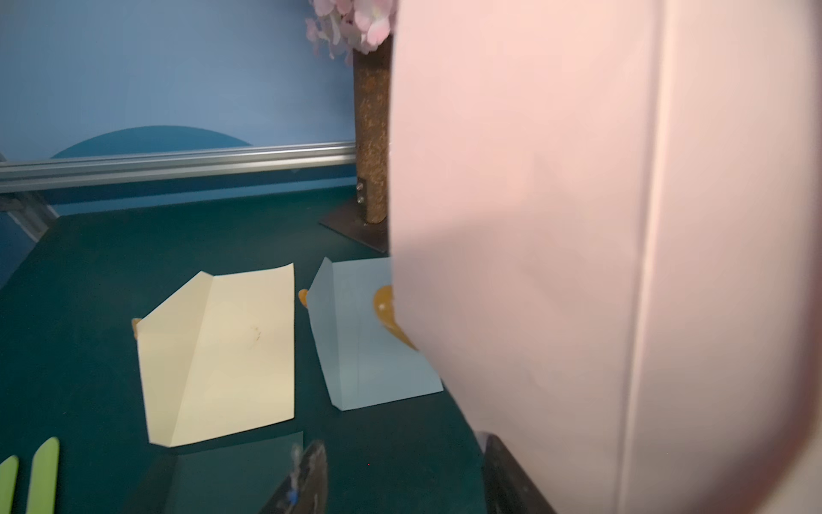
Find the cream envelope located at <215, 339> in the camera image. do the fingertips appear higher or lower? The fingertips are lower in the camera image.
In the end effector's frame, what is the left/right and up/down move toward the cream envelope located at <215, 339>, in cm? The gripper should go 22.2 centimeters left and 12.2 centimeters down.
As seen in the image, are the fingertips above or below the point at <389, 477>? In the image, the fingertips are above the point at <389, 477>.
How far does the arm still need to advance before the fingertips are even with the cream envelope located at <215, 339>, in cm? 20.9 centimeters forward.
